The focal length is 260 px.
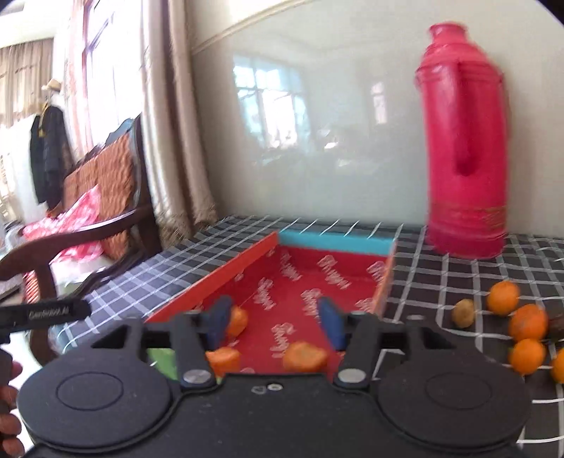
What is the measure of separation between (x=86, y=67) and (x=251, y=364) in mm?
2185

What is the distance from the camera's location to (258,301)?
30.7 centimetres

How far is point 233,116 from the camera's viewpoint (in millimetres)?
627

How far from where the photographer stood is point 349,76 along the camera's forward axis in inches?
17.24

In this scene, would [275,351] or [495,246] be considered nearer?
[275,351]

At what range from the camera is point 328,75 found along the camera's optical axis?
459 mm

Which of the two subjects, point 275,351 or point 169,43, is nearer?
point 275,351

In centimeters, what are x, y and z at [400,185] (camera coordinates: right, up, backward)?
(24.2, 10.6, -46.2)

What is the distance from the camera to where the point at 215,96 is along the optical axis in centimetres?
63.4

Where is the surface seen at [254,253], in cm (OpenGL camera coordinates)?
(-2.7, -1.7, -32.4)

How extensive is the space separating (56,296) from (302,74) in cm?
82.6

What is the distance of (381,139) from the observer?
453 millimetres

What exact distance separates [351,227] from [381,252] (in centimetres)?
21.2

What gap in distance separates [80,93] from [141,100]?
135.5 cm

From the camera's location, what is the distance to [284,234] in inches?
14.13

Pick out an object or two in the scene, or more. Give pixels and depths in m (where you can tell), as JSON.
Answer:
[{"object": "shiny red plastic flask", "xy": [465, 158], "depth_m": 0.251}, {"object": "loose oranges", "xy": [527, 322]}, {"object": "shallow red cardboard box", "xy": [384, 278], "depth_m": 0.217}]

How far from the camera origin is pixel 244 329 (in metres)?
0.26

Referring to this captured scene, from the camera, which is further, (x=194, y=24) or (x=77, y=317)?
(x=194, y=24)
